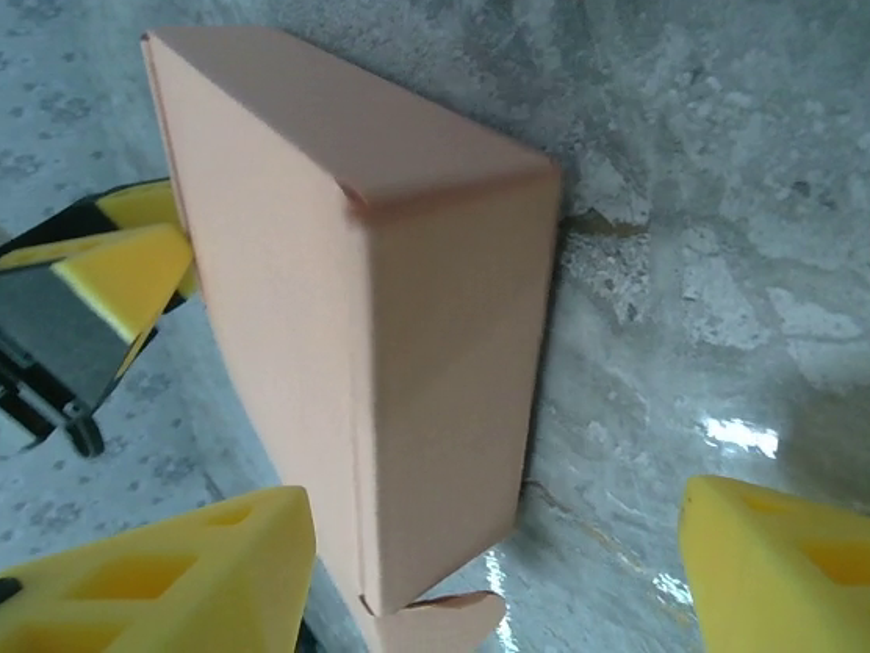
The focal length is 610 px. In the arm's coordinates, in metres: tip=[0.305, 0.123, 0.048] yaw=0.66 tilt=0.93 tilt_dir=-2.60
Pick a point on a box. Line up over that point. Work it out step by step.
Box: at (362, 340)
Spot straight below the gripper: (653, 424)
Offset right in the image ≈ -0.021 m
Offset up in the image ≈ 0.024 m
Image right, in the arm's axes = (cos(yaw), sin(yaw)) = (cos(0.66), sin(0.66)) = (0.790, 0.613)
Image up, in the arm's axes = (-sin(yaw), cos(yaw)) = (-0.613, 0.790)
Move = offset right × image right + offset up × image up = -0.021 × (0.790, 0.613) + 0.024 × (-0.613, 0.790) = (-0.031, 0.006) m
New position = tip + move = (0.305, 0.123) + (-0.031, 0.006) = (0.274, 0.129) m
Length of the move = √((-0.031)² + 0.006²) = 0.032 m
Lined up already (within 0.02 m)? 0.032 ≥ 0.02, so no
